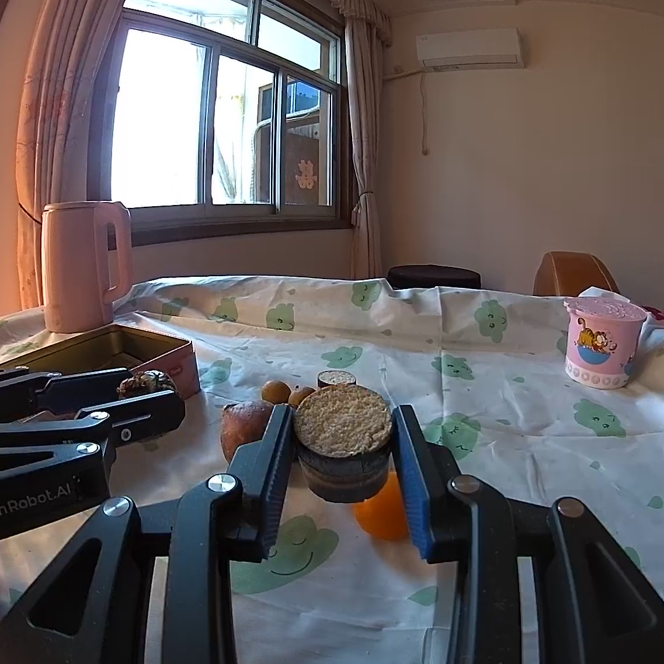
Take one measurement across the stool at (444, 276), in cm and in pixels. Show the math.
Physical span: about 58.0 cm
Edge pixels: (386, 277), (480, 276)
Apparent span = sqrt((480 - 386)^2 + (277 - 276)^2) = 94 px
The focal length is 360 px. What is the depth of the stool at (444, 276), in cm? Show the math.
Depth = focal length * physical span / apparent span = 360 * 58.0 / 94 = 222.1 cm
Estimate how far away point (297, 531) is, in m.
0.17
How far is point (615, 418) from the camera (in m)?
0.25
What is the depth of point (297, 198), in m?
2.18
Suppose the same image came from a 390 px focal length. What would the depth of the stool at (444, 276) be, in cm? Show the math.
Depth = focal length * physical span / apparent span = 390 * 58.0 / 94 = 240.6 cm
